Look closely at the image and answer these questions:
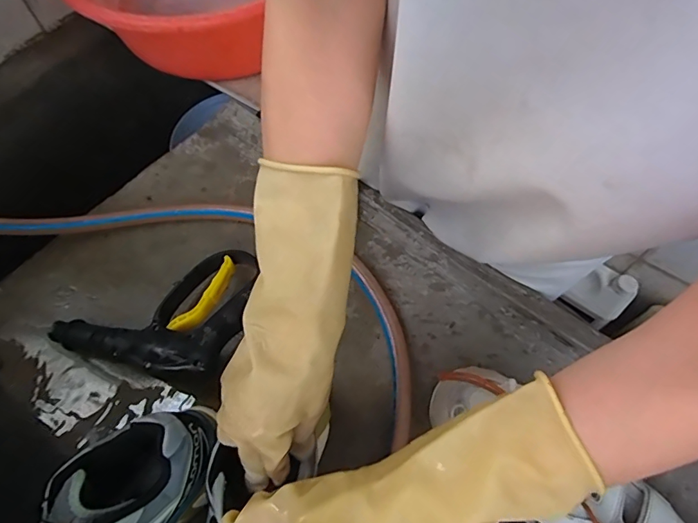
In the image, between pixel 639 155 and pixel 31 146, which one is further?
pixel 31 146

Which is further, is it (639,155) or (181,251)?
(181,251)

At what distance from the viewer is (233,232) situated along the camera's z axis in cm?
58.8

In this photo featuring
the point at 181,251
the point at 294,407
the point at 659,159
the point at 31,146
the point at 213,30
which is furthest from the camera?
the point at 31,146

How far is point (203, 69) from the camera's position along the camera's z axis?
2.523ft

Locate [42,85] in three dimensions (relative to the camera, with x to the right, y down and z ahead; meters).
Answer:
(-0.582, -0.335, 0.861)

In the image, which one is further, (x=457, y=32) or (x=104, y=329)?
(x=104, y=329)

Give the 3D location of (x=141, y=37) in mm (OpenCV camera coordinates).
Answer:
(-312, -337, 682)

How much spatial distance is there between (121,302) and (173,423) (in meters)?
0.225

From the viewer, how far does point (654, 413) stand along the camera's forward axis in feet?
0.773

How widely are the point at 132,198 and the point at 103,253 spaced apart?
0.300 ft

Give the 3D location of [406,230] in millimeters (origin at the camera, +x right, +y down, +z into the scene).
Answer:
(72, -38, 560)

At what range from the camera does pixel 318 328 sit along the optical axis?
31.5cm

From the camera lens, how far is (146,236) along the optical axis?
604 millimetres

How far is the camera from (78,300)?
564 millimetres

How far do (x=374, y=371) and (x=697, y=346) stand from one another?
1.038 ft

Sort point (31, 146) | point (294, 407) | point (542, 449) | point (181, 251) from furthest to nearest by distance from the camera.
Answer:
point (31, 146) > point (181, 251) > point (294, 407) > point (542, 449)

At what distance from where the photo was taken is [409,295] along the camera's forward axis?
1.761 feet

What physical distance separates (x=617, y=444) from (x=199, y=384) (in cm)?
36.8

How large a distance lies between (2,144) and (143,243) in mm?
522

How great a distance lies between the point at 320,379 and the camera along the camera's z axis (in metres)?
0.334

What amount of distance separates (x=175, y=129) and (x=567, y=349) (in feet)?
3.072

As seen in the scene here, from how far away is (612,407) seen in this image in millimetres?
248
